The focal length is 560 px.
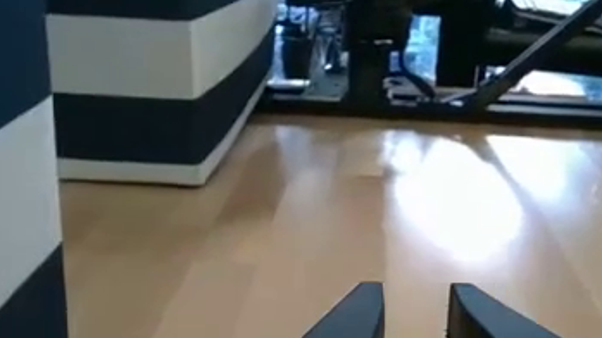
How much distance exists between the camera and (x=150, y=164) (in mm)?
518

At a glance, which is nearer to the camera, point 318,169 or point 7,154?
point 7,154

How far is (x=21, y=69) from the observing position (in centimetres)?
20.5

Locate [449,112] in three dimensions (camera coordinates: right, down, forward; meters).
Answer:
(0.192, -0.072, 0.714)

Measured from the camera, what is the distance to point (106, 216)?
0.472 meters

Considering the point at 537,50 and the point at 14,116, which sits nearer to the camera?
the point at 14,116

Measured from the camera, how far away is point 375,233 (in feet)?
1.468

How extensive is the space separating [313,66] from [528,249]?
1.451 ft

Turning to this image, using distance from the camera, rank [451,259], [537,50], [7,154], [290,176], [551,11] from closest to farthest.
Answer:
1. [7,154]
2. [451,259]
3. [290,176]
4. [537,50]
5. [551,11]

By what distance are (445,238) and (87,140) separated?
324 mm

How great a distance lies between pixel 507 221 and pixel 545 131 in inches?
10.76

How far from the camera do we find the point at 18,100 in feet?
0.676

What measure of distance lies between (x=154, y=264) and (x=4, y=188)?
21.1 cm

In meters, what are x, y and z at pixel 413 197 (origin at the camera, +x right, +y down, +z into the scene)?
(0.105, 0.027, 0.510)

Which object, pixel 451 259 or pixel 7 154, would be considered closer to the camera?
pixel 7 154

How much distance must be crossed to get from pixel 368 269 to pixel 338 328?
325mm

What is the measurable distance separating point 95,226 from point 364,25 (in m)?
0.387

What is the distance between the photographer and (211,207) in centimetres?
49.0

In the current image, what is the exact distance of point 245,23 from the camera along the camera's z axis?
56.0 centimetres

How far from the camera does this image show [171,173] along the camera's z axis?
20.45 inches

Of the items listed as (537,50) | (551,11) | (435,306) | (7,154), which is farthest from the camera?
(551,11)

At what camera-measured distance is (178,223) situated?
46.3 centimetres

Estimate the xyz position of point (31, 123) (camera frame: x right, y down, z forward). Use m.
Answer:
(-0.099, -0.016, 0.217)
